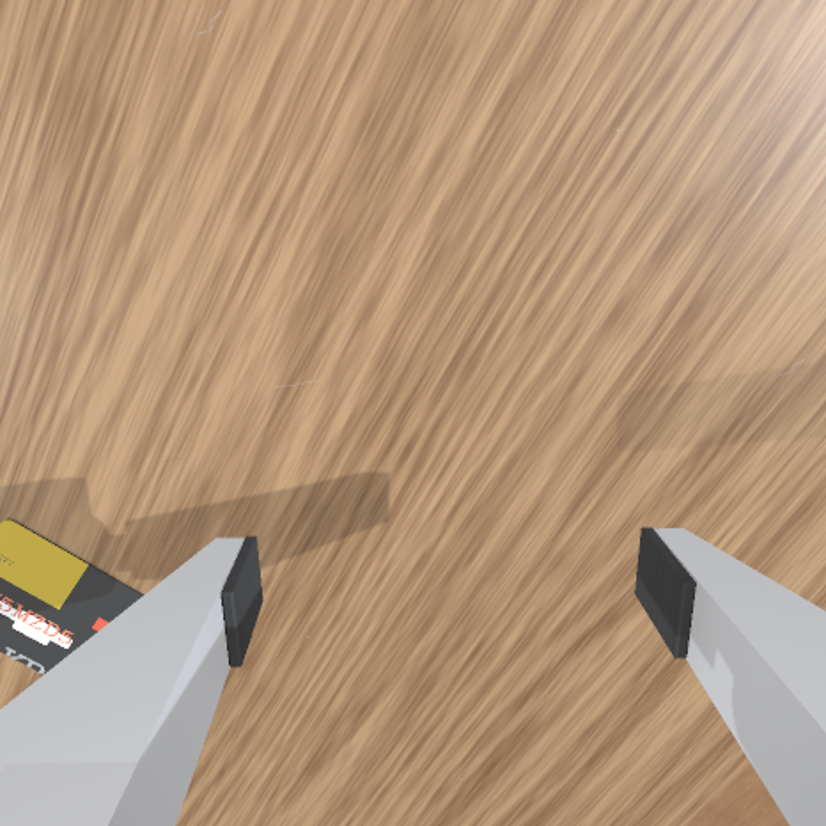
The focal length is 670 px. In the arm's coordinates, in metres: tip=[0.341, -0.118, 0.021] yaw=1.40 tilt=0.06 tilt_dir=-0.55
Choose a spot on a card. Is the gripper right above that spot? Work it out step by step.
Card: pixel (36, 598)
Where the gripper would land: (436, 443)
Offset right in the picture ≈ -0.142 m
Offset up in the picture ≈ -0.058 m
Picture right, in the arm's axes = (cos(yaw), sin(yaw)) = (cos(1.40), sin(1.40)) = (0.170, 0.985)
Picture up, in the arm's axes = (-sin(yaw), cos(yaw)) = (-0.985, 0.170)
Move = offset right · picture right + offset up · picture up = -0.142 · (0.170, 0.985) + (-0.058) · (-0.985, 0.170) = (0.033, -0.150) m
Target = tip + move = (0.341, -0.118) + (0.033, -0.150) = (0.374, -0.268) m
Length of the move = √(0.033² + (-0.150)²) = 0.154 m
Lined up (within 0.02 m)? 0.154 ≥ 0.02, so no
